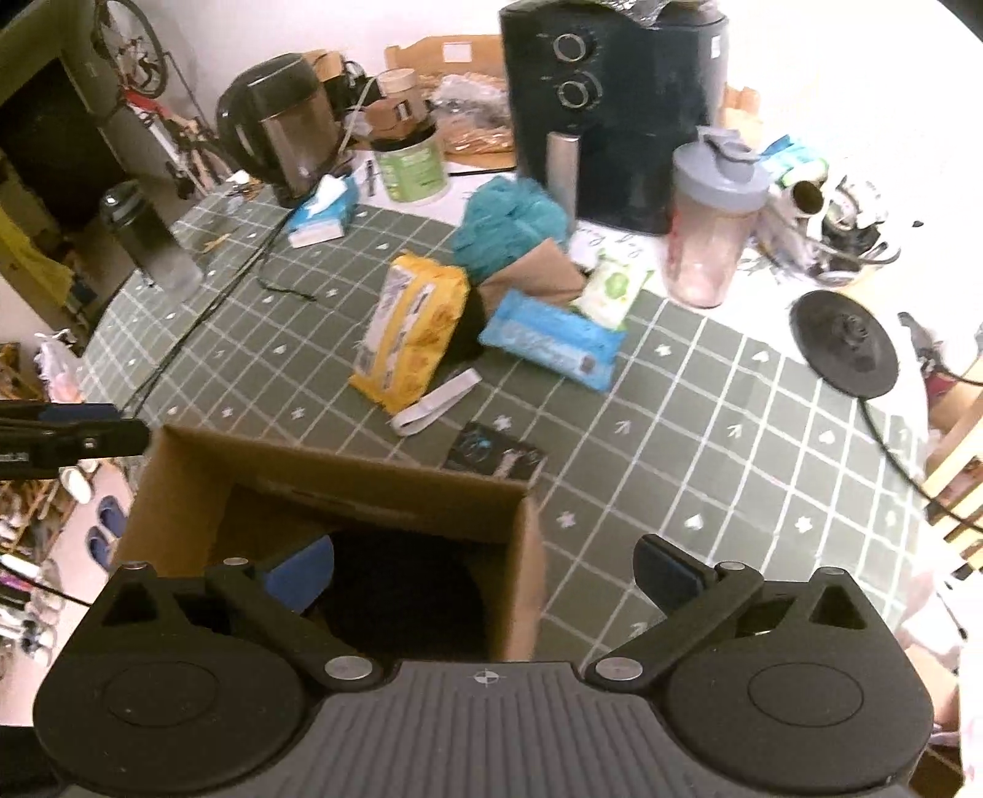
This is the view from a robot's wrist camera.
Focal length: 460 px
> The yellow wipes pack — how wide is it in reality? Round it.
7 centimeters
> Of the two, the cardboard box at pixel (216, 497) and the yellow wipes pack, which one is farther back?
the yellow wipes pack
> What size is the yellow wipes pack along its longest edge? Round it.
14 centimeters
